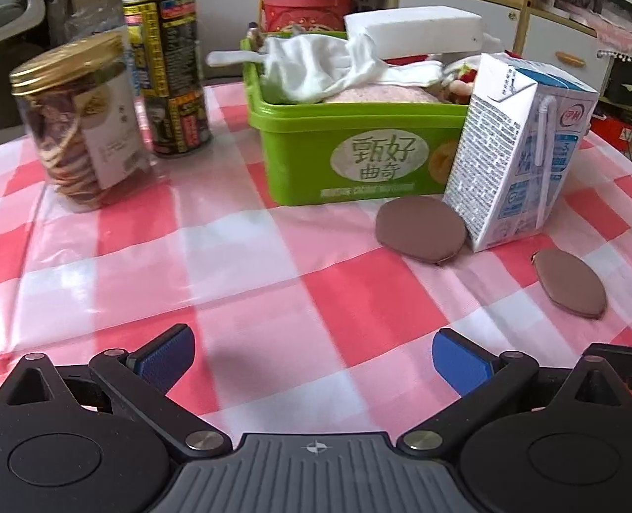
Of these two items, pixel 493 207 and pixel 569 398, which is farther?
pixel 493 207

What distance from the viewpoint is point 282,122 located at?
6.93 inches

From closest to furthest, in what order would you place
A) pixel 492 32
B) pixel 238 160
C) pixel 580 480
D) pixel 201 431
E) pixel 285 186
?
pixel 580 480 < pixel 201 431 < pixel 285 186 < pixel 238 160 < pixel 492 32

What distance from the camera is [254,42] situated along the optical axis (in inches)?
11.83

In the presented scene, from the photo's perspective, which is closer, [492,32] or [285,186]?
[285,186]

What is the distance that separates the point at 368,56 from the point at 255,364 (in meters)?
0.196

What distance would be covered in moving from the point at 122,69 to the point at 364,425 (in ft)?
0.805

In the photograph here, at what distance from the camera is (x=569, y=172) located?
27.9 centimetres

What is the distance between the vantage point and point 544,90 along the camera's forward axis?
133 mm

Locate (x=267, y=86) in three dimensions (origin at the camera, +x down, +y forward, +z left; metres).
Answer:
(-0.111, 0.222, 0.032)

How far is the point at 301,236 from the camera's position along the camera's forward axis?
208 millimetres

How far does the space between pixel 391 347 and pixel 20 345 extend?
19.3 centimetres

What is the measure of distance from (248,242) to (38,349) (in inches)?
5.21

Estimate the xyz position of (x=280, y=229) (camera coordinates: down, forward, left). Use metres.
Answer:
(-0.015, 0.211, 0.020)

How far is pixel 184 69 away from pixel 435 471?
269 millimetres

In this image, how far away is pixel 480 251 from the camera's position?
20.1 cm

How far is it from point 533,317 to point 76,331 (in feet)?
0.776

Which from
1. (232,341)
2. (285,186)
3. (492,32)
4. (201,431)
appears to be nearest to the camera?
(201,431)

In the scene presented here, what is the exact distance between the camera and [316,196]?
0.223m

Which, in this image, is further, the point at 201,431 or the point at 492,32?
the point at 492,32

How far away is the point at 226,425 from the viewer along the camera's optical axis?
0.438ft

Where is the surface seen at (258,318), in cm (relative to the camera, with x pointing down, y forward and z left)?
(2.9, 17.0, 2.7)

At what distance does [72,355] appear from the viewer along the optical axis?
5.85 inches
